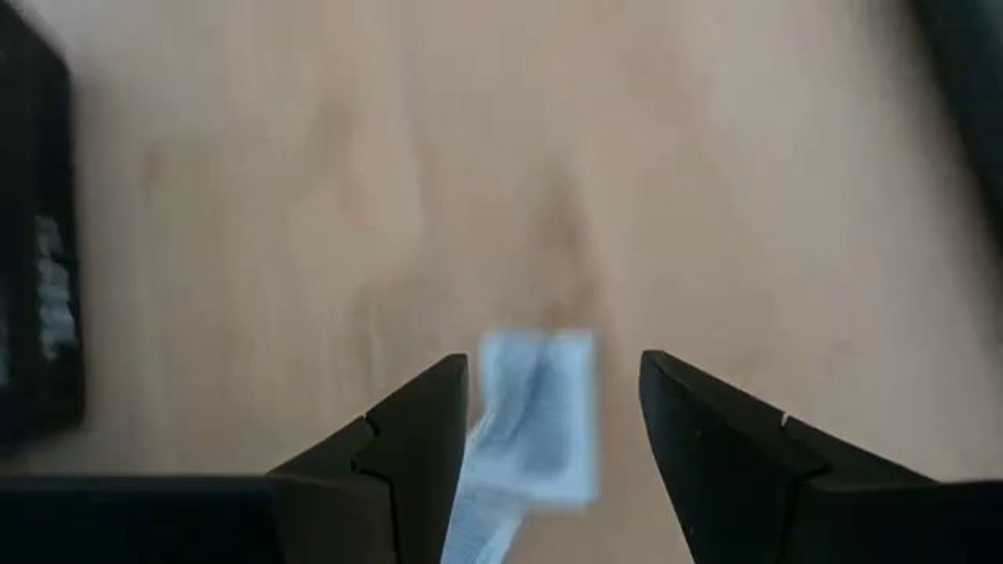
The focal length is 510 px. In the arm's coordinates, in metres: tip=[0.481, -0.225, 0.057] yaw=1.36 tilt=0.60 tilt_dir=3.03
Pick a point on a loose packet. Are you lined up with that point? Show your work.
Loose packet: pixel (535, 415)
Spot straight below the gripper: (545, 382)
Gap right in the picture ≈ -0.003 m
Gap up in the picture ≈ -0.010 m
Picture right, in the arm's axes = (cos(yaw), sin(yaw)) = (cos(1.36), sin(1.36)) = (0.209, 0.978)
Picture up, in the arm's axes = (-sin(yaw), cos(yaw)) = (-0.978, 0.209)
Move = gap right × picture right + gap up × picture up = -0.003 × (0.209, 0.978) + (-0.010) × (-0.978, 0.209) = (0.009, -0.005) m
Target = tip + move = (0.481, -0.225) + (0.009, -0.005) = (0.490, -0.230) m
Length of the move = √(0.009² + (-0.005)²) = 0.010 m
Lined up (within 0.02 m)? 0.010 < 0.02, so yes
